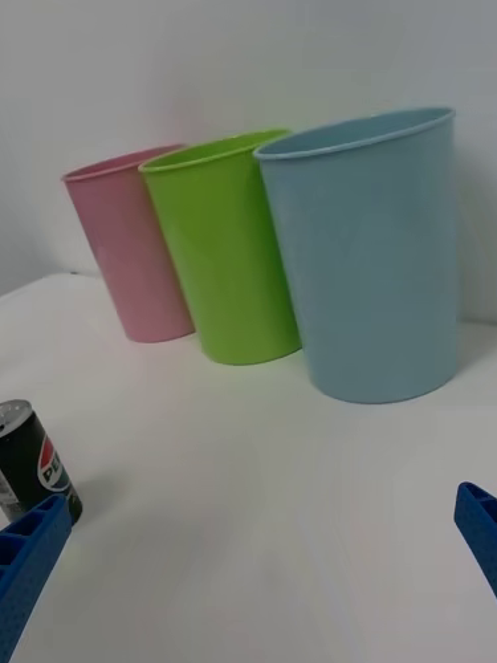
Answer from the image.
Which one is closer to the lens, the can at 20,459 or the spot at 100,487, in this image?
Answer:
The can at 20,459.
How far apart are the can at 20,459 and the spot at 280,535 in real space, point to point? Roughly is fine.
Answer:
190mm.
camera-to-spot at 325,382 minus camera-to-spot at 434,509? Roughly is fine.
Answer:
145mm.
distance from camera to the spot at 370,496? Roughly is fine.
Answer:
363mm.
